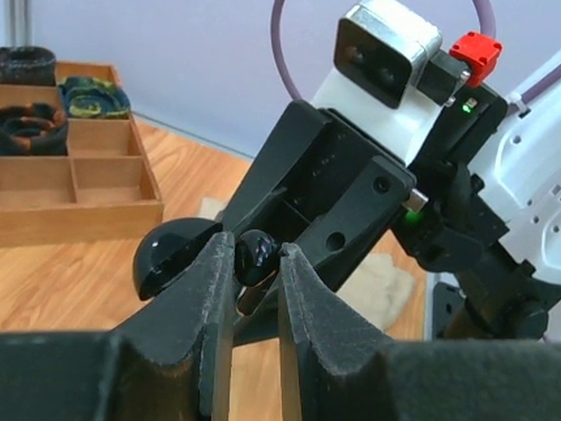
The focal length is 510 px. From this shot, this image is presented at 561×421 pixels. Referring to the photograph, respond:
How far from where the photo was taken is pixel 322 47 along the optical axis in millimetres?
721

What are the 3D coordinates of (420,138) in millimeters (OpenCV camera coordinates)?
(69, -35, 252)

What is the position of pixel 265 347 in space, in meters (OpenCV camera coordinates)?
(-0.015, 0.131, 0.495)

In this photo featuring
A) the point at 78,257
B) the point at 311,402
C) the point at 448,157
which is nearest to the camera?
the point at 311,402

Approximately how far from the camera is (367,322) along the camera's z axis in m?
0.089

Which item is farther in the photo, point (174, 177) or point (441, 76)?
point (174, 177)

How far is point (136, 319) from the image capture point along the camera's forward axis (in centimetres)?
8.7

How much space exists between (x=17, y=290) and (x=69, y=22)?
51.5cm

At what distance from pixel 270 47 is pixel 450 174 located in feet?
1.578

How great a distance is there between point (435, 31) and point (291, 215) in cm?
11.1

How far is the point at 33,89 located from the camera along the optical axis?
65.8 centimetres

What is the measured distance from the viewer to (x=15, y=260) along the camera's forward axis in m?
0.495

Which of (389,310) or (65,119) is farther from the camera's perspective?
(65,119)

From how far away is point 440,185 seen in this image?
0.337m

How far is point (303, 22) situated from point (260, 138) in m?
0.200

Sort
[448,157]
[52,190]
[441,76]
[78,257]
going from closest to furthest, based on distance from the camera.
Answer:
[441,76] < [448,157] < [78,257] < [52,190]

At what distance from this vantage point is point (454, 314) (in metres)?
0.530

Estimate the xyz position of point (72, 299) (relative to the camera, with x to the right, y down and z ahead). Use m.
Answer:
(-0.197, 0.084, 0.478)

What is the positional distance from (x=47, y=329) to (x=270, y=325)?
0.288 metres

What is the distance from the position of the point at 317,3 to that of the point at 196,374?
70.0 centimetres

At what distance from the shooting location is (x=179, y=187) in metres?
0.659

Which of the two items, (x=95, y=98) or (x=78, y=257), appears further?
(x=95, y=98)

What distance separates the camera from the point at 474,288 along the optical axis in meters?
0.476
